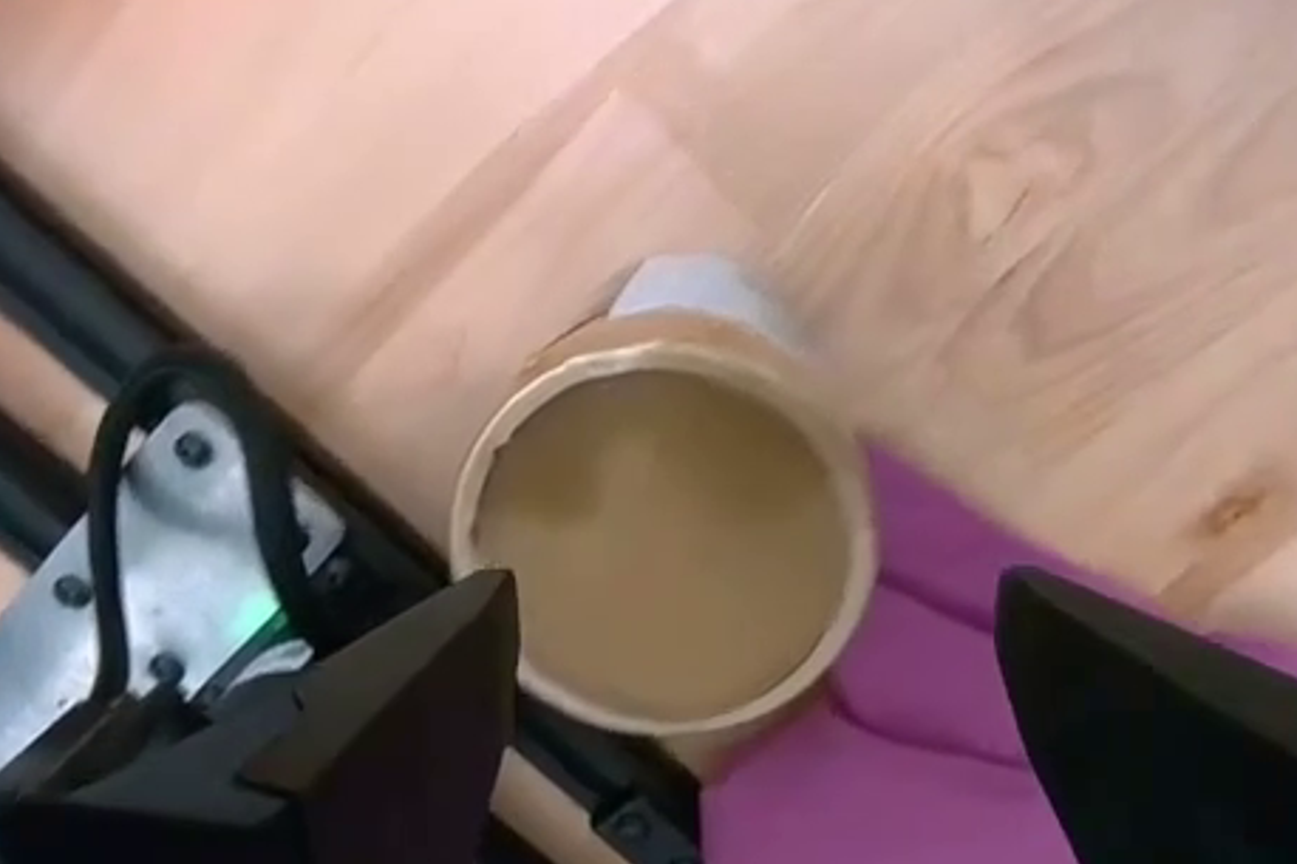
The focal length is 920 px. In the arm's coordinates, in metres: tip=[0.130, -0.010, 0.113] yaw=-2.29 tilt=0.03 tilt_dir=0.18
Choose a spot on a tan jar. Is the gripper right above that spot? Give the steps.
Tan jar: pixel (666, 562)
Spot straight below the gripper: (737, 550)
Offset right in the picture ≈ -0.010 m
Offset up in the picture ≈ -0.002 m
Picture right, in the arm's axes = (cos(yaw), sin(yaw)) = (cos(-2.29), sin(-2.29)) = (-0.659, -0.752)
Picture up, in the arm's axes = (-sin(yaw), cos(yaw)) = (0.752, -0.659)
Move = offset right × picture right + offset up × picture up = -0.010 × (-0.659, -0.752) + (-0.002) × (0.752, -0.659) = (0.005, 0.009) m
New position = tip + move = (0.130, -0.010) + (0.005, 0.009) = (0.135, -0.001) m
Distance to move = √(0.005² + 0.009²) = 0.010 m
Lined up (within 0.02 m)? 0.010 < 0.02, so yes
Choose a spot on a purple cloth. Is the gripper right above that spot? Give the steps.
Purple cloth: pixel (938, 825)
Spot straight below the gripper: (737, 550)
Offset right in the picture ≈ 0.057 m
Offset up in the picture ≈ -0.107 m
Picture right, in the arm's axes = (cos(yaw), sin(yaw)) = (cos(-2.29), sin(-2.29)) = (-0.659, -0.752)
Picture up, in the arm's axes = (-sin(yaw), cos(yaw)) = (0.752, -0.659)
Move = offset right × picture right + offset up × picture up = 0.057 × (-0.659, -0.752) + (-0.107) × (0.752, -0.659) = (-0.118, 0.028) m
New position = tip + move = (0.130, -0.010) + (-0.118, 0.028) = (0.012, 0.018) m
Distance to move = √((-0.118)² + 0.028²) = 0.121 m
Lined up (within 0.02 m)? 0.121 ≥ 0.02, so no
